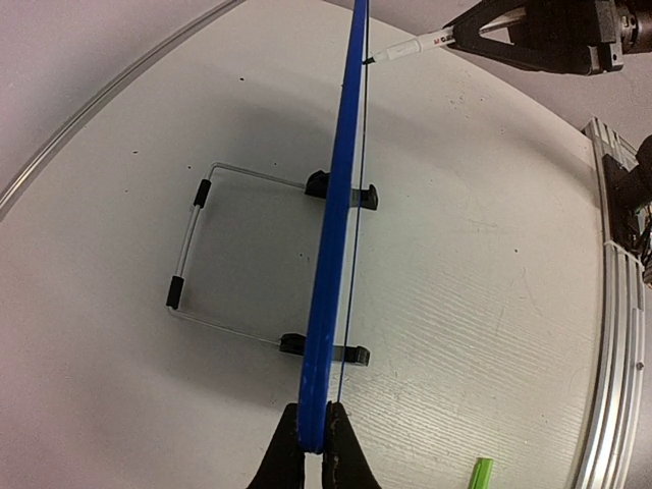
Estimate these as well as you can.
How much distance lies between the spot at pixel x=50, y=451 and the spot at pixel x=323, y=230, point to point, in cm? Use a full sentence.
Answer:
Measured in 3D, the distance from the spot at pixel x=50, y=451 to the spot at pixel x=323, y=230 is 32.5 cm.
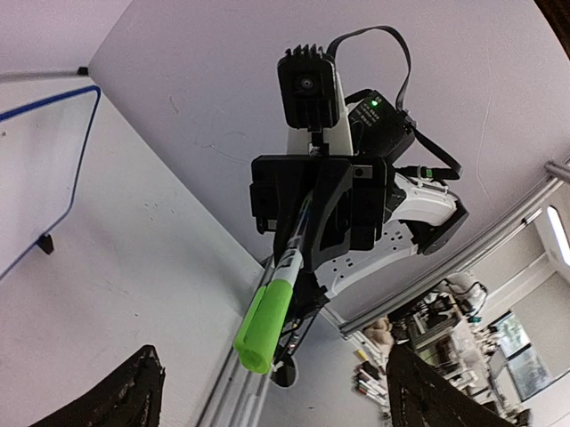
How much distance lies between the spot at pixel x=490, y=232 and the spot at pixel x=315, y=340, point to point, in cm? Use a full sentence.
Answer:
Measured in 3D, the distance from the spot at pixel x=490, y=232 to the spot at pixel x=315, y=340 is 51.3 cm.
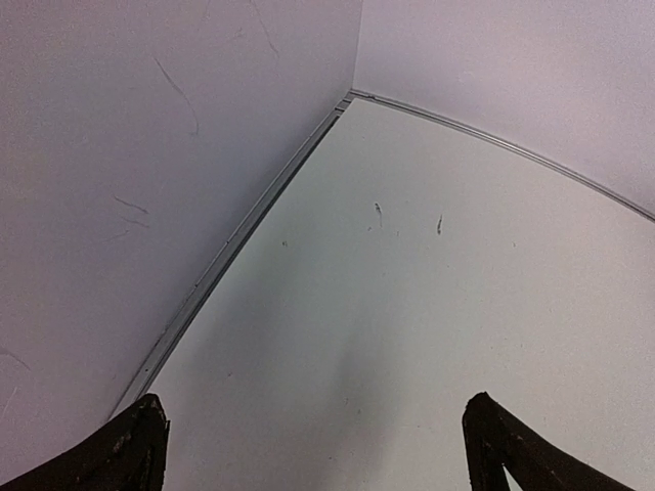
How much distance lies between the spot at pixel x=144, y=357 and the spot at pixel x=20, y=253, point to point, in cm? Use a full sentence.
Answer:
Measured in 3D, the distance from the spot at pixel x=144, y=357 to the spot at pixel x=20, y=253 is 14.2 cm.
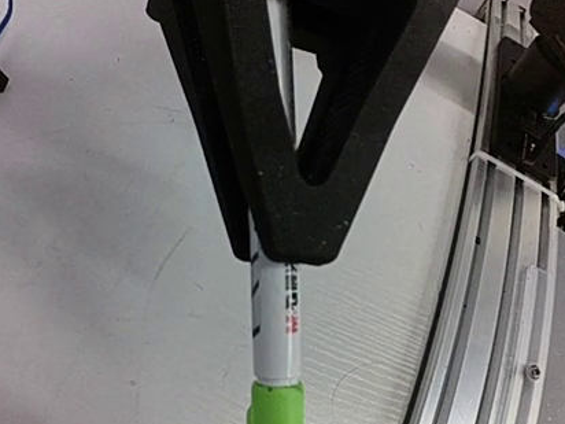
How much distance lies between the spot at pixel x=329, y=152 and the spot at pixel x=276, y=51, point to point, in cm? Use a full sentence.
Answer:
Measured in 3D, the distance from the spot at pixel x=329, y=152 to the spot at pixel x=276, y=51 is 2.4 cm.
